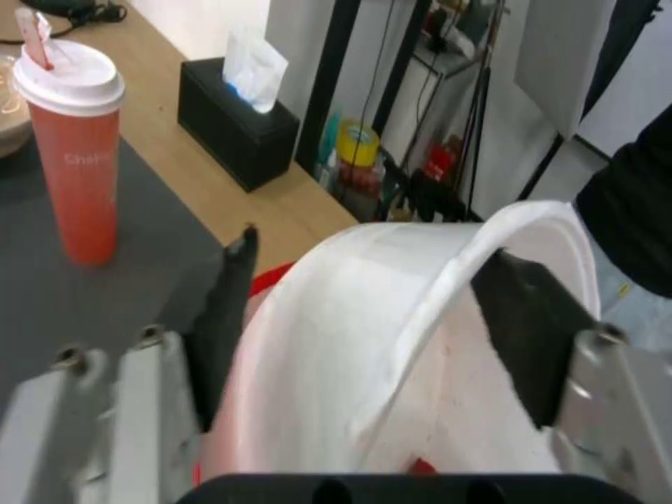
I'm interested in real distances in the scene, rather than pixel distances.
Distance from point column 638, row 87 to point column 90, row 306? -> about 253.0 centimetres
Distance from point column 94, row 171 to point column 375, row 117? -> about 109.9 centimetres
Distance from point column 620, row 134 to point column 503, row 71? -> about 73.3 centimetres
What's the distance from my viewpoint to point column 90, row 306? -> about 40.8 centimetres
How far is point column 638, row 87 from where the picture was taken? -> about 184.6 centimetres
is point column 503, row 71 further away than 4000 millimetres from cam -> no
